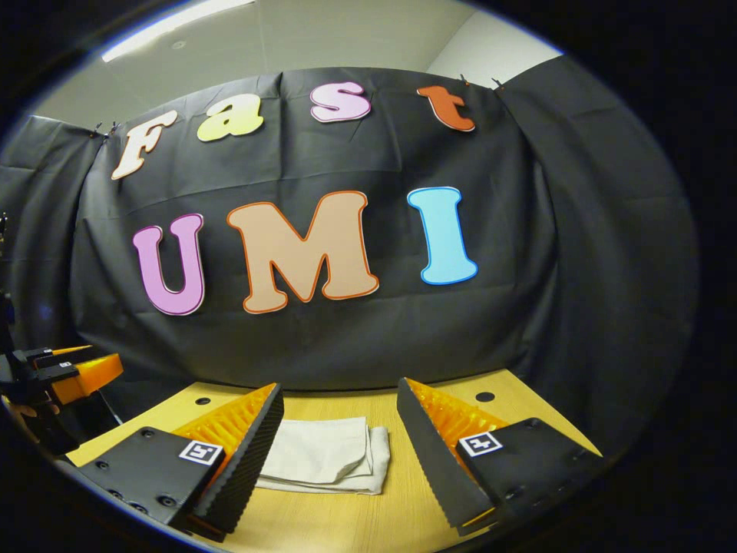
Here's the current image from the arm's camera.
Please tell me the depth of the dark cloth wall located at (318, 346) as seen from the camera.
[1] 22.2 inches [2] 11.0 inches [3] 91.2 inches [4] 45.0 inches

1

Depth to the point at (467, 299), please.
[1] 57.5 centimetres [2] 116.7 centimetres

1

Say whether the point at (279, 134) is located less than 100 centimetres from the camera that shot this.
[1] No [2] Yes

2

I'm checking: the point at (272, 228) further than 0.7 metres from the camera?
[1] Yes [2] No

2

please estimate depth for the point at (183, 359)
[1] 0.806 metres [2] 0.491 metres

2

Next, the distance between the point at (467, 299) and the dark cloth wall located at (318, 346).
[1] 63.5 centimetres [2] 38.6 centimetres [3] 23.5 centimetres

2

